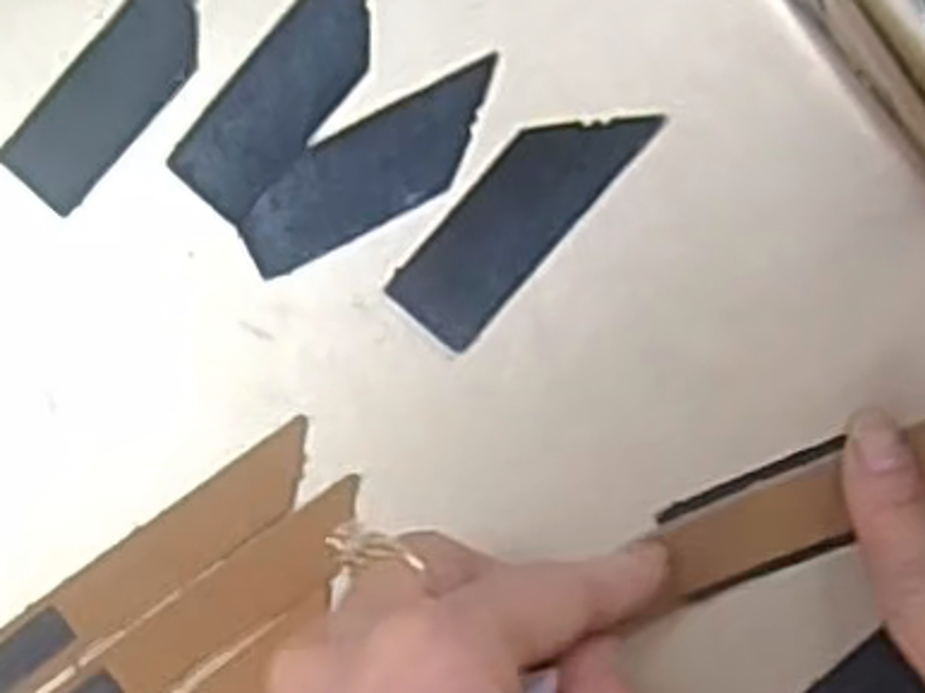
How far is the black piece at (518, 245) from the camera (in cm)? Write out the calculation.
Endpoints: (651, 115), (444, 349)
Real size ≈ 6.9 cm
Size in the image = sqrt((651 - 444)^2 + (349 - 115)^2) = 312 px
Focal length ≈ 1440 px
Depth = focal length * real size / size in the image = 1440 * 6.9 / 312 = 31.8 cm
